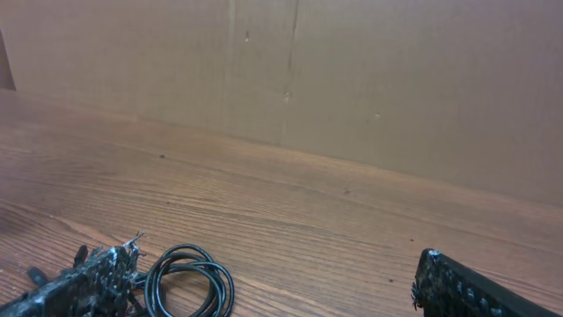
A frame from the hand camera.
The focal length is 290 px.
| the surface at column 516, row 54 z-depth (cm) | 48 |
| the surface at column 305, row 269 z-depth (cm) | 34 |
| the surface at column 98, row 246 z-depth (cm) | 34 |
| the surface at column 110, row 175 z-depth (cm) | 48 |
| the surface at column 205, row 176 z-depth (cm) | 50 |
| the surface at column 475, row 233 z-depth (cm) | 43 |
